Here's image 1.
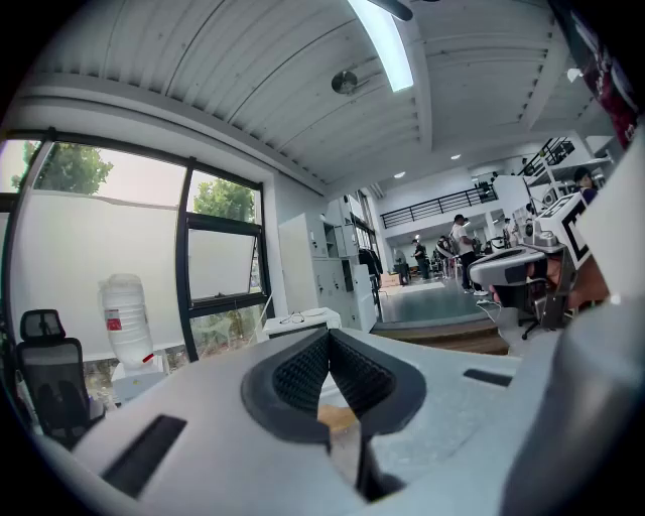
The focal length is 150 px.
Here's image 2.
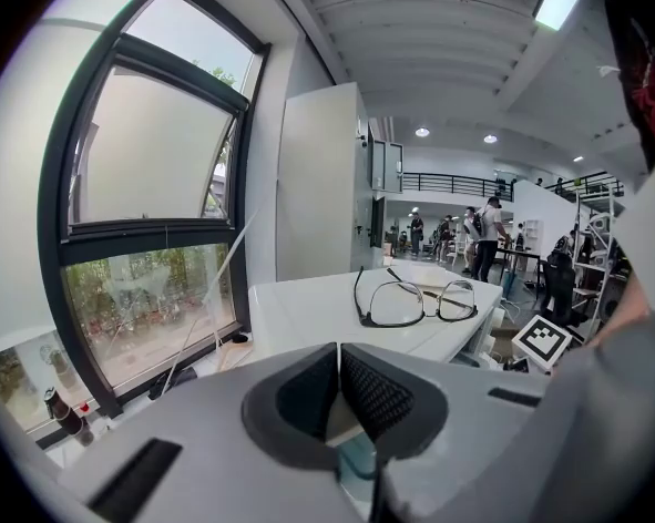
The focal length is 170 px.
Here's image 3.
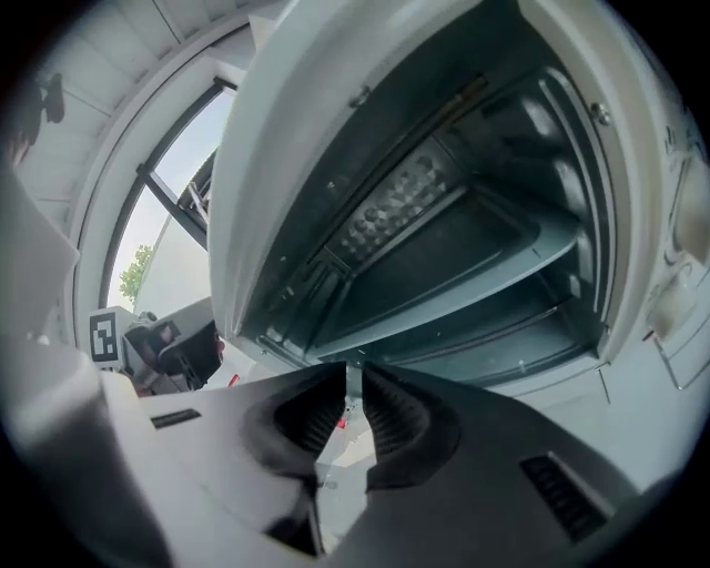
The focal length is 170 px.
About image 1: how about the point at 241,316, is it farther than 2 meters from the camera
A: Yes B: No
B

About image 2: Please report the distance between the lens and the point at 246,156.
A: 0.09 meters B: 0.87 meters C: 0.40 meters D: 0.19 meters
B

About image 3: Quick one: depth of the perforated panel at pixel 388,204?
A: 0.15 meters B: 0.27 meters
B

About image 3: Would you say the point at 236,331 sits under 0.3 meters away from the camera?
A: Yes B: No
A

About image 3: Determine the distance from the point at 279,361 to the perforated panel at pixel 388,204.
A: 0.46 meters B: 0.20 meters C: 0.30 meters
C

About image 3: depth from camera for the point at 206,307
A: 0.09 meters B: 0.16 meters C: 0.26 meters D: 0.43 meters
B

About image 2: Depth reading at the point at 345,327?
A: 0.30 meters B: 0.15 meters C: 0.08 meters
B

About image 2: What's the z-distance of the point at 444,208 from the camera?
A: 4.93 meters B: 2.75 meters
A

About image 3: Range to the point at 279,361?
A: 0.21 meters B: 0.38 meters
A

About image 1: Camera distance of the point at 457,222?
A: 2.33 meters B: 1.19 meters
A

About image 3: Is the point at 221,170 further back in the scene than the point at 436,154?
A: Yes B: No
B

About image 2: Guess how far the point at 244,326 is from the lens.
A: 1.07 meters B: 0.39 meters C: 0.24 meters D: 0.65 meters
A

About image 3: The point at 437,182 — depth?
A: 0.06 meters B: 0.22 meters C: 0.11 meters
B

